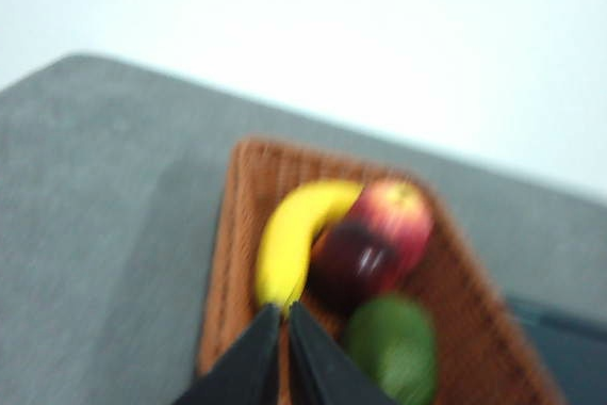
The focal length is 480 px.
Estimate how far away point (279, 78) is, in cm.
72.8
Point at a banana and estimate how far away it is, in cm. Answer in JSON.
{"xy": [292, 239], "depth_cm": 35.0}
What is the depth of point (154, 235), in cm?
39.2
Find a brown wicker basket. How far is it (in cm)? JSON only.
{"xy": [499, 370], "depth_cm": 29.5}
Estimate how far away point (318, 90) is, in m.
0.737
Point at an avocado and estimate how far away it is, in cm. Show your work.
Position in the image: (395, 350)
Opposite edges: (359, 308), (435, 379)
Size in the image = sqrt((435 - 359)^2 + (379 - 308)^2) = 104 px
Actual size ≈ 5.8 cm
Depth = focal length * actual size / size in the image = 480 * 5.8 / 104 = 26.8 cm
